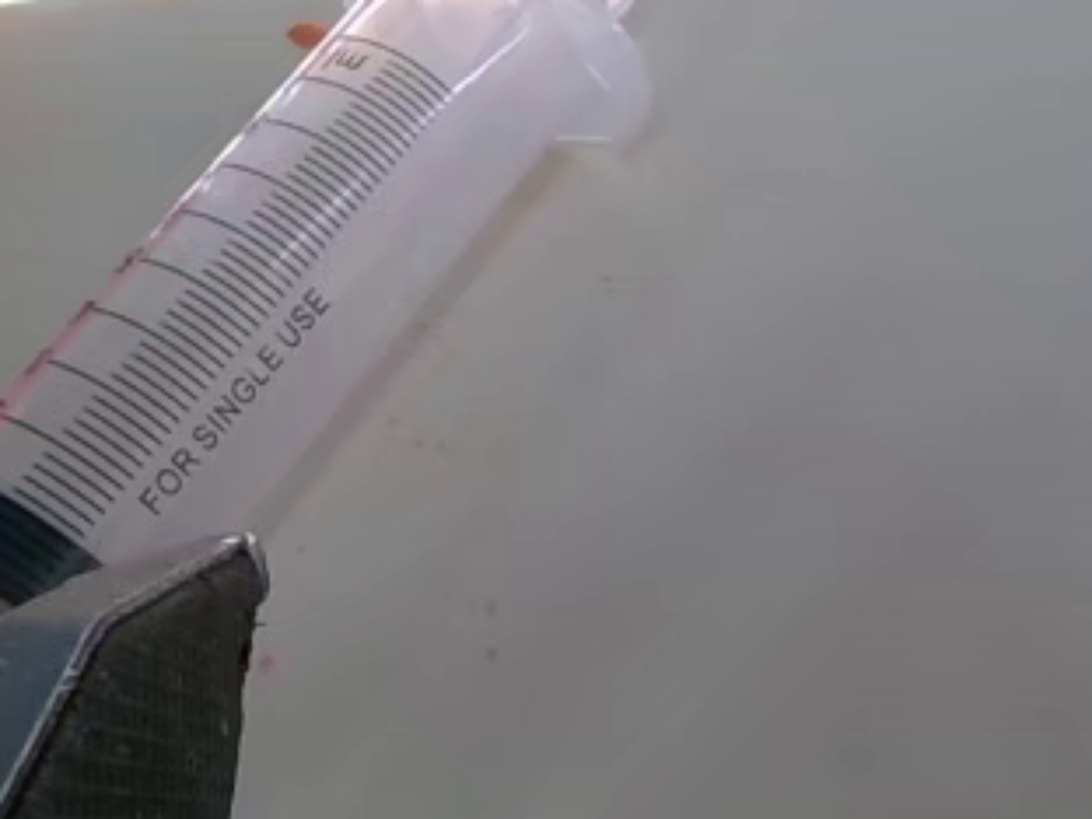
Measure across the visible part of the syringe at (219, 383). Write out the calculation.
Physical size ≈ 3.6 cm
Edges: (113, 281), (299, 461)
Apparent size = √((299 − 113)² + (461 − 281)²) = 259 px
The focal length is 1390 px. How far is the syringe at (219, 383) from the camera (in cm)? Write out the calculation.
Depth = focal length × physical size ÷ apparent size = 1390 × 3.6 ÷ 259 = 19.3 cm
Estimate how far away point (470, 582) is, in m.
0.195
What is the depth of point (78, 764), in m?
0.070
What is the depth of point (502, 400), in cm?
21.5
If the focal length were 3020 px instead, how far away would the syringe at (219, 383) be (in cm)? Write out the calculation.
Depth = focal length × physical size ÷ apparent size = 3020 × 3.6 ÷ 259 = 42.0 cm
